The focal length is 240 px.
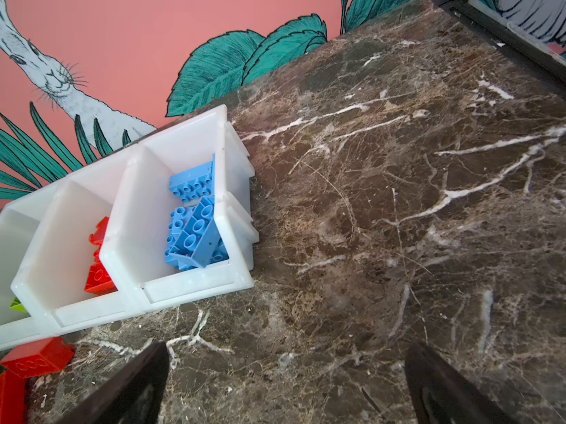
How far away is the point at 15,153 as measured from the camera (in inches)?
19.47

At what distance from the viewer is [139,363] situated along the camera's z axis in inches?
3.07

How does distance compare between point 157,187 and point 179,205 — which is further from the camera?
point 179,205

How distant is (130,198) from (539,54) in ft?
1.596

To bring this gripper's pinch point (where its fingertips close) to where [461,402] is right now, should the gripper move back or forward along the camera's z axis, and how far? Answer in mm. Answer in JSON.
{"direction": "back", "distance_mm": 33}

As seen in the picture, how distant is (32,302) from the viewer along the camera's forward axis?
0.248 metres

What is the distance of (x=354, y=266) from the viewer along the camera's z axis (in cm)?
21.3

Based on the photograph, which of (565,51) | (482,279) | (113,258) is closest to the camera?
(482,279)

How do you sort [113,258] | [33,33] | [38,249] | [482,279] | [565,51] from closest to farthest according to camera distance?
[482,279], [113,258], [38,249], [565,51], [33,33]

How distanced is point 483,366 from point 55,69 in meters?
0.650

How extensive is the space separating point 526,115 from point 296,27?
1.155 feet

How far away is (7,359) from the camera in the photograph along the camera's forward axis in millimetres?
262

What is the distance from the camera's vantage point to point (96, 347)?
10.64 inches

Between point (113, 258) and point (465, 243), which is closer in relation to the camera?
point (465, 243)

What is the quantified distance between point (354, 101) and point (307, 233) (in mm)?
181

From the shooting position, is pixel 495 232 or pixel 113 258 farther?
pixel 113 258

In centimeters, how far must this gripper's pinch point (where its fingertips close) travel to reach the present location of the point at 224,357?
15.1

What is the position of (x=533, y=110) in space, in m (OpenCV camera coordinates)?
(0.234, -0.089, 0.223)

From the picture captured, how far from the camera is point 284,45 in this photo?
1.424 ft

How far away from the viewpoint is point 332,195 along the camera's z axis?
10.08 inches

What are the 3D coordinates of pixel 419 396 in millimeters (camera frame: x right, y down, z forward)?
(47, 59, 79)

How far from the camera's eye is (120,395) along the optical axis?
0.220 ft

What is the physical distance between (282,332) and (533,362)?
6.73 inches

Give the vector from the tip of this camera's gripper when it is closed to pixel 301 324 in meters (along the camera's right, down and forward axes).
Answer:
(0.017, 0.039, 0.113)

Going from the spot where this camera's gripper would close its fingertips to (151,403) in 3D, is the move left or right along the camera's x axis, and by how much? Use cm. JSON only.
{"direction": "left", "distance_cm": 4.6}

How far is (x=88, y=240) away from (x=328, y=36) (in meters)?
0.485

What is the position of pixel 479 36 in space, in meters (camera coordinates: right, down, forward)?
(0.237, -0.197, 0.290)
